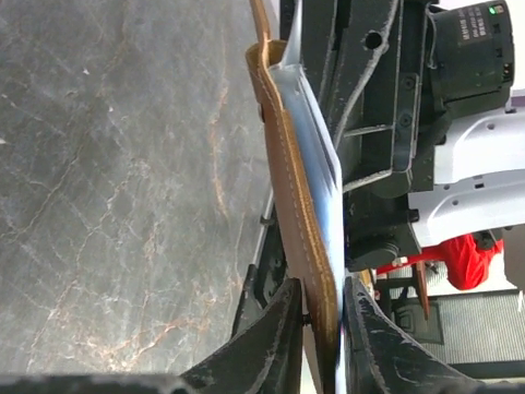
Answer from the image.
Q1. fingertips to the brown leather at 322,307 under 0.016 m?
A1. No.

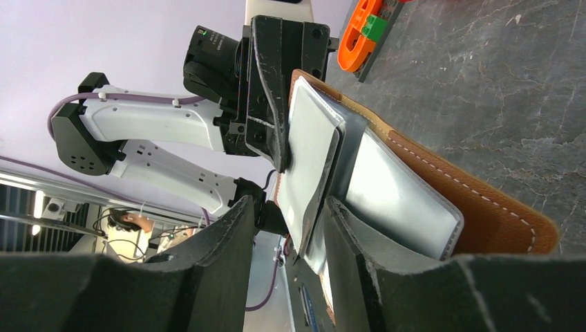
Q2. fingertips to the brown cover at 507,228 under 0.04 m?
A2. No.

